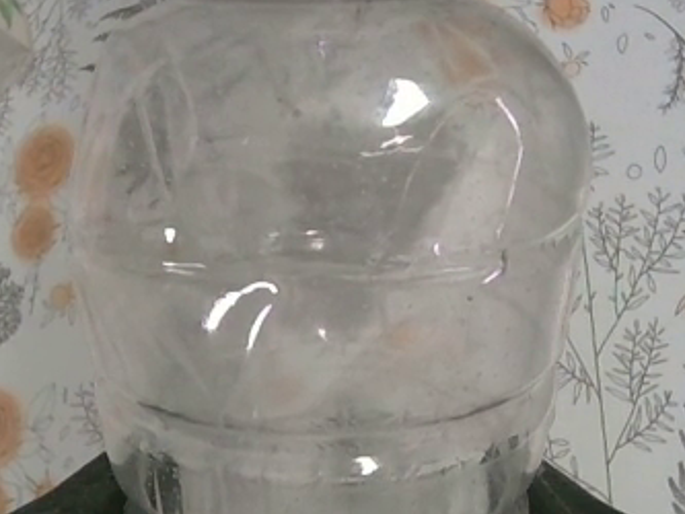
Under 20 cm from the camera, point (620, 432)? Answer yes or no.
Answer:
no
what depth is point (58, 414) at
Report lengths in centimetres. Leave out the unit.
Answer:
39.5
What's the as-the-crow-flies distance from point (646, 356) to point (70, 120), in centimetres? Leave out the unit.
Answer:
31.8
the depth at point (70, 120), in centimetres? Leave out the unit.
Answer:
44.6
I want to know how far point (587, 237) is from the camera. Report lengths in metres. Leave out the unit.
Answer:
0.341
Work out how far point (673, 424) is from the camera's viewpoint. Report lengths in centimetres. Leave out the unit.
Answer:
30.9
